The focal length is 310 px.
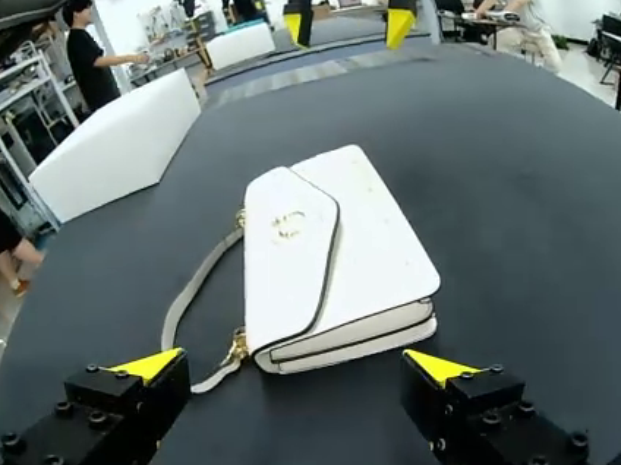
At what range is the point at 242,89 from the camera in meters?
0.893

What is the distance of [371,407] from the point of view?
190mm

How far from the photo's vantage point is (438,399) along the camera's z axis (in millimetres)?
76

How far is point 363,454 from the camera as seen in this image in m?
0.166

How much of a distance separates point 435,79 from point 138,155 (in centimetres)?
65.3

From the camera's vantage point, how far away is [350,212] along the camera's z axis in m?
0.258

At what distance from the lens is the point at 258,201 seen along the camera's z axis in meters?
0.303

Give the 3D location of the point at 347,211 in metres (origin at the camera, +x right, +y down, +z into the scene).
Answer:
(0.032, -0.018, 0.260)

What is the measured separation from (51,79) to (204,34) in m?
2.540

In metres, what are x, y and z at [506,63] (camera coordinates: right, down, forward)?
(0.581, -0.504, 0.679)

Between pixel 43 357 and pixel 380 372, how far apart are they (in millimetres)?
429

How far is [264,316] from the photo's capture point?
20.3cm

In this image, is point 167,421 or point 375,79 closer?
point 167,421

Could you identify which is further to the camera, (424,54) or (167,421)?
(424,54)

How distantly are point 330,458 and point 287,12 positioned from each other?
402 mm

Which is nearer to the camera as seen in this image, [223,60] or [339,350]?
[339,350]

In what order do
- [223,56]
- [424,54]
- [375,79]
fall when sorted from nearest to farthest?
[375,79]
[424,54]
[223,56]

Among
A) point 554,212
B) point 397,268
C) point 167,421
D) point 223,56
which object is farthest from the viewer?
point 223,56

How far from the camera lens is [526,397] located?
16.0 centimetres

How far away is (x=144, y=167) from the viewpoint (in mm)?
502

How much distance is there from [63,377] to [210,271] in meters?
0.237

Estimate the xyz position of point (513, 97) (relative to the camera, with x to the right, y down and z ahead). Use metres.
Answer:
(0.423, -0.285, 0.498)

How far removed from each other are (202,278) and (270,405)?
0.163m
